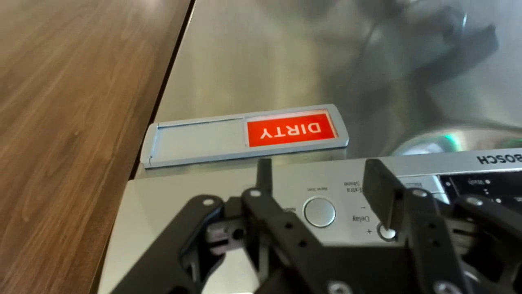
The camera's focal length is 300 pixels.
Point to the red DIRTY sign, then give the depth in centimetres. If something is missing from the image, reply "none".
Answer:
(292,130), 26.7 centimetres
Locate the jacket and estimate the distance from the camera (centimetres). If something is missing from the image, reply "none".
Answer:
none
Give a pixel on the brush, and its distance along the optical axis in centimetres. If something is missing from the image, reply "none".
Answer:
none
